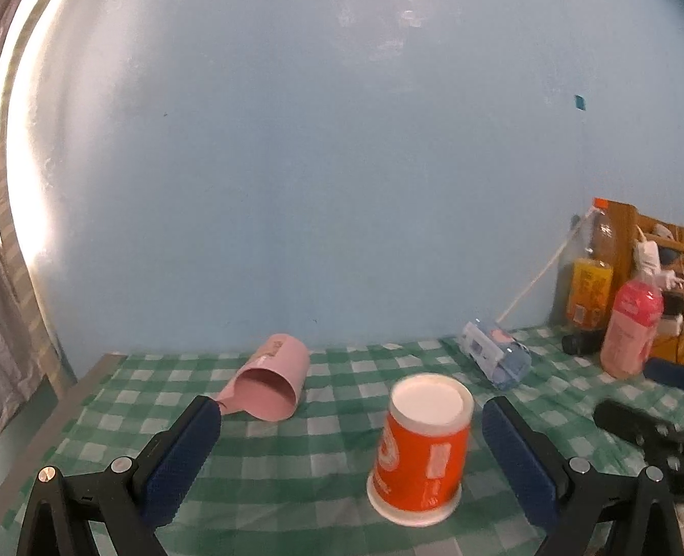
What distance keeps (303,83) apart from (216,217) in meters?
0.228

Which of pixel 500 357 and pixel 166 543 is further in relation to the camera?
pixel 500 357

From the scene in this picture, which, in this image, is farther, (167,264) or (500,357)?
(167,264)

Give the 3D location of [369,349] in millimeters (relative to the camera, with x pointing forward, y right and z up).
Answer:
(474, 43, -111)

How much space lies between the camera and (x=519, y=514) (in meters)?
0.173

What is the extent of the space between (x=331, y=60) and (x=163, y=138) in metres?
0.266

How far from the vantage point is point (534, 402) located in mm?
316

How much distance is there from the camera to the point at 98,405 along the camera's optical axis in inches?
11.99

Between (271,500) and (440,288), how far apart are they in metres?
0.388

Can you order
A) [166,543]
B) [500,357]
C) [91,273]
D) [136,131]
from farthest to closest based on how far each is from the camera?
1. [91,273]
2. [136,131]
3. [500,357]
4. [166,543]

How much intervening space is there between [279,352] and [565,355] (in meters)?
0.454

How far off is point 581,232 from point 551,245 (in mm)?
90

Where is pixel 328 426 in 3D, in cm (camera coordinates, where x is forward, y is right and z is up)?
(31.1, -1.5, -15.9)

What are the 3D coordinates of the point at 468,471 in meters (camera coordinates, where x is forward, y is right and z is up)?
(0.234, 0.118, -0.178)

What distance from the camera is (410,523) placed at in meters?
0.185

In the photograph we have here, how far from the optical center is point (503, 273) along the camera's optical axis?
490 millimetres

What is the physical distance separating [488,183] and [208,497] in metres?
0.548

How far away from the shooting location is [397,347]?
1.573 ft

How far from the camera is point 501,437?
3.32 inches

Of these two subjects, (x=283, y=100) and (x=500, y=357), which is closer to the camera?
(x=500, y=357)

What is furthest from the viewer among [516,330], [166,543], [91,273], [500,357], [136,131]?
[516,330]

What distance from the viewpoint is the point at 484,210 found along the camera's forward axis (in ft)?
1.502

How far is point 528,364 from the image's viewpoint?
13.67 inches
